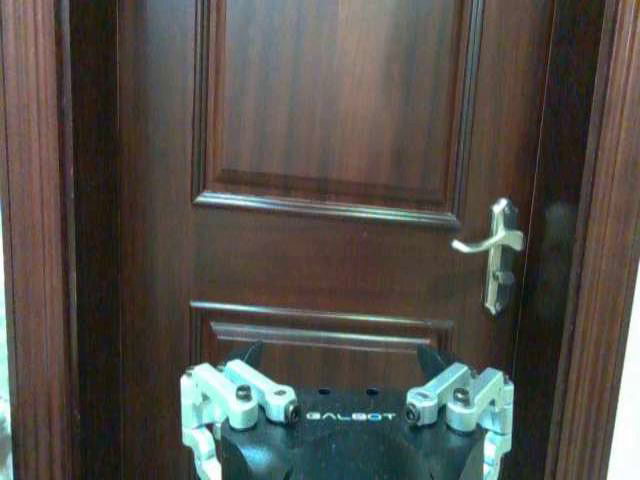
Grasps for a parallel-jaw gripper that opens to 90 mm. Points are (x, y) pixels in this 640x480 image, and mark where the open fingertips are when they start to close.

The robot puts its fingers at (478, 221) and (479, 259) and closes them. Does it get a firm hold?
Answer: Yes

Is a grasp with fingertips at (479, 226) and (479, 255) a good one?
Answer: Yes

